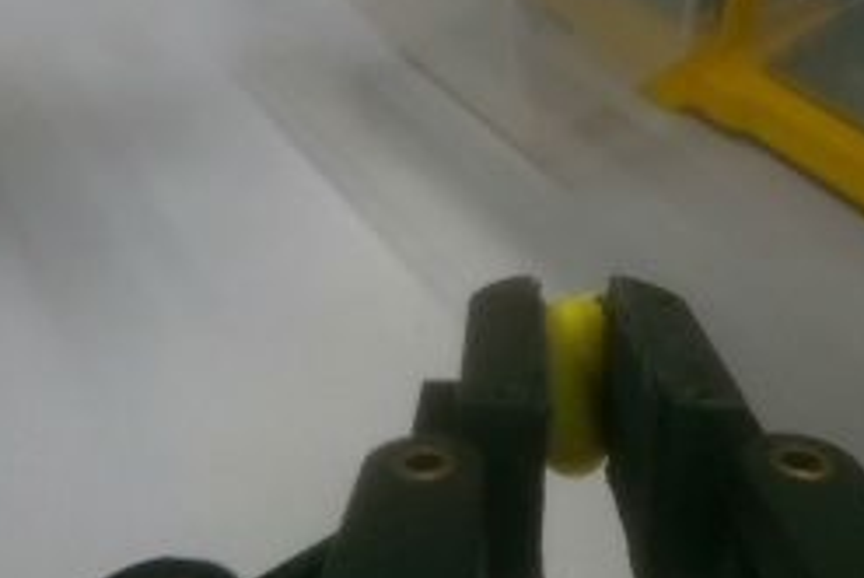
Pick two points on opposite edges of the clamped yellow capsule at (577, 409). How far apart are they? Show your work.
Actual size ~ 2.3 cm
Edges: (577, 296), (577, 474)
Size in the image = 474 - 296 = 178 px
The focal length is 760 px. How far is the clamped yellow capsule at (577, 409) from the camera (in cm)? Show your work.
Distance from the camera = focal length * actual size / size in the image = 760 * 2.3 / 178 = 9.8 cm
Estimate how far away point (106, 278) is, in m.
0.237
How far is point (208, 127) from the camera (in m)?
0.282
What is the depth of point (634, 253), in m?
0.236
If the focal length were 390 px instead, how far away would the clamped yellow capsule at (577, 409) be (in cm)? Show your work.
Distance from the camera = focal length * actual size / size in the image = 390 * 2.3 / 178 = 5.0 cm
